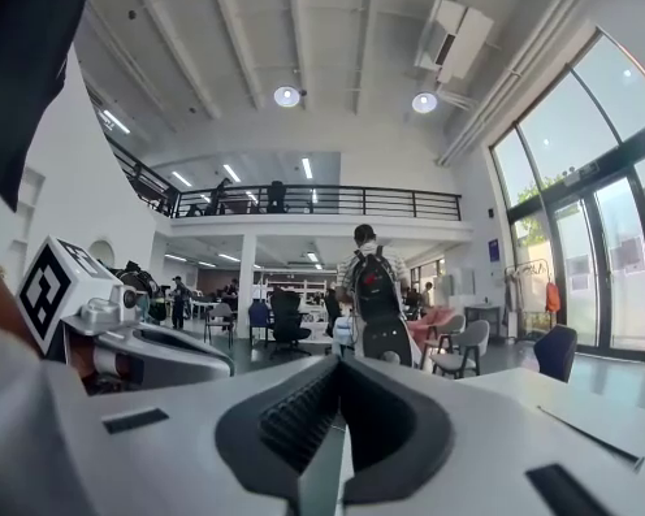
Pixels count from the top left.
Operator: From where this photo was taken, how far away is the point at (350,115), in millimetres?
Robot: 4726 mm.
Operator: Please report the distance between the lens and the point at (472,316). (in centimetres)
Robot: 346.5 cm.
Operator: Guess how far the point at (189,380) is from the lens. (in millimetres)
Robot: 123 mm.
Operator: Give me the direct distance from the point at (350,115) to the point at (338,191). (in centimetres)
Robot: 237.6 cm.
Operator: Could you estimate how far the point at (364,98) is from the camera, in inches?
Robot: 162.1 in.
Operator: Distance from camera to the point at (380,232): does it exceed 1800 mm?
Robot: Yes.
